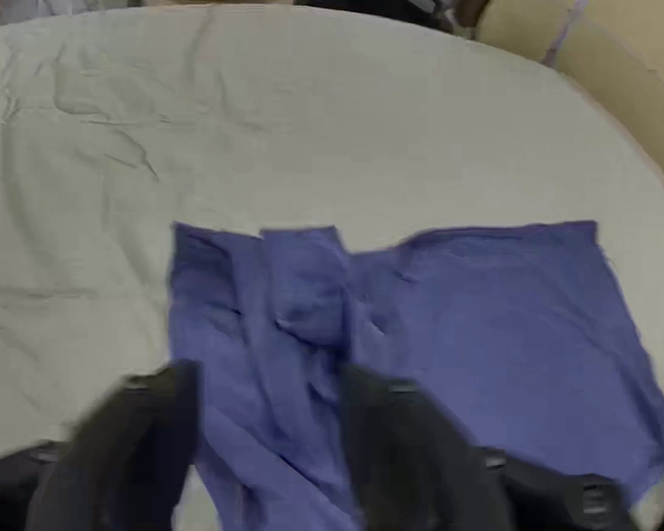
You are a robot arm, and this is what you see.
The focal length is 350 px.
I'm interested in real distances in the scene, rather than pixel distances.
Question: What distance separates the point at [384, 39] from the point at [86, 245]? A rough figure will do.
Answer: about 714 millimeters

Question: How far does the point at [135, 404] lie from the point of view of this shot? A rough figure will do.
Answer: about 74 millimeters

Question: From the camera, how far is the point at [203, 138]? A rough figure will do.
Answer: about 353 millimeters

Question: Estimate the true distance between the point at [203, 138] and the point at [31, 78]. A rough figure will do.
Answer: about 337 millimeters

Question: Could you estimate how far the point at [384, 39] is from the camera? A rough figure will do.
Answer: about 651 millimeters

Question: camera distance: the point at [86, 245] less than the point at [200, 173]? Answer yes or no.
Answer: yes

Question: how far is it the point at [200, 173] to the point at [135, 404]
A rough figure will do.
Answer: about 296 millimeters

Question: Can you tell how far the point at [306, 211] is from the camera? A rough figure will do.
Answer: about 335 millimeters

